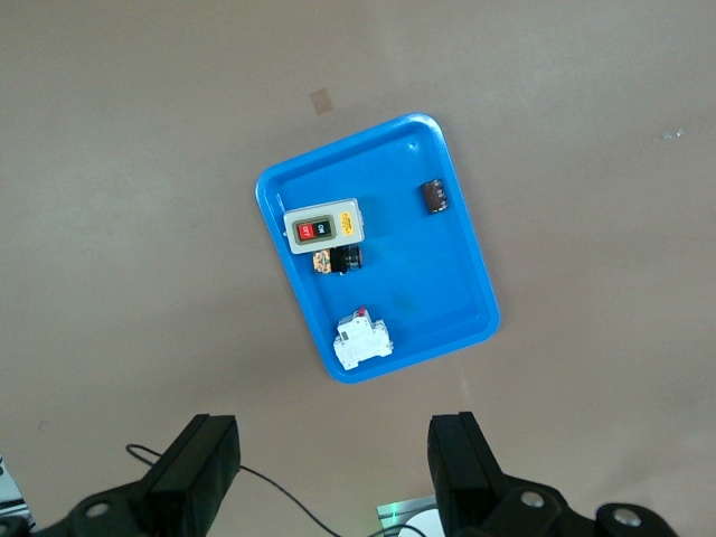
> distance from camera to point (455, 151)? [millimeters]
598 millimeters
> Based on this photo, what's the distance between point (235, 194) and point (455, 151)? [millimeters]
316 millimeters
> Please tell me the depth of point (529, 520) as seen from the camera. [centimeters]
12.2 centimeters
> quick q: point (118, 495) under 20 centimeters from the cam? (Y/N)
Y
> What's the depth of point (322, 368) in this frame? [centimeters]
67.5 centimeters
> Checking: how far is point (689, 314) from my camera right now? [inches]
25.1 inches
